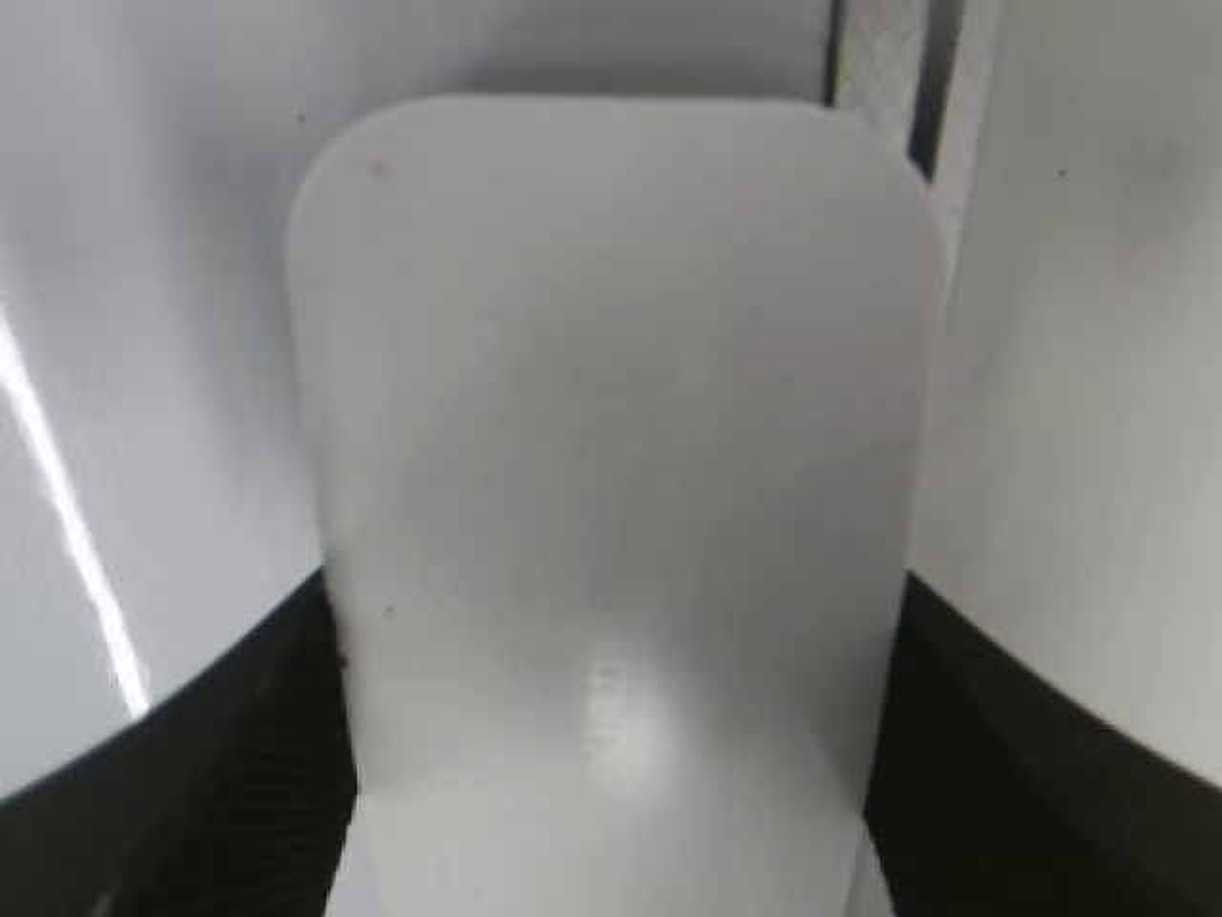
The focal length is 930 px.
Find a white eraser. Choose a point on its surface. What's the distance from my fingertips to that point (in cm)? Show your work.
Where the fingertips would meet: pixel (606, 620), depth ≈ 12.1 cm
White eraser: pixel (613, 495), depth ≈ 9.8 cm
Forward = object depth - fingertip depth = 9.8 - 12.1 = -2.3 cm
Right of the fingertips ≈ 0.1 cm
Down from the fingertips ≈ -1.8 cm
Straight-line distance = √(forward² + right² + down²) = √((-2.3)² + 0.1² + (-1.8)²) = 2.9 cm
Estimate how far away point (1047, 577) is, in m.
0.163
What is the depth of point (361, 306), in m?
0.091
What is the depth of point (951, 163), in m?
0.122
